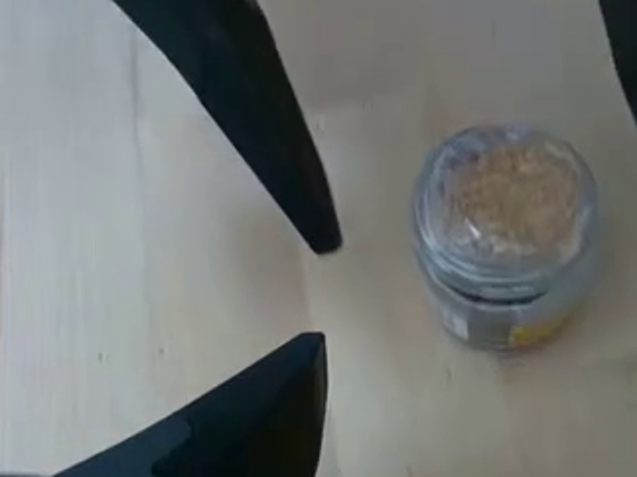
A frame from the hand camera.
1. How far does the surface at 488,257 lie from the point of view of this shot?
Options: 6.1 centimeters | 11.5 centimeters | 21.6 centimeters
11.5 centimeters
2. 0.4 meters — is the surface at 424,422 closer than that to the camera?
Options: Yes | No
Yes
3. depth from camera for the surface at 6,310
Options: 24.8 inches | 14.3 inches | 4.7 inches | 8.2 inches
8.2 inches
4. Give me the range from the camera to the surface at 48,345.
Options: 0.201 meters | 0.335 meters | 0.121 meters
0.201 meters
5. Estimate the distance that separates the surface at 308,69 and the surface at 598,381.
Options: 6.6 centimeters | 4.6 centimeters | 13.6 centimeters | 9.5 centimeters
13.6 centimeters
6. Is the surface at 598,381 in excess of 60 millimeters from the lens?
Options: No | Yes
Yes
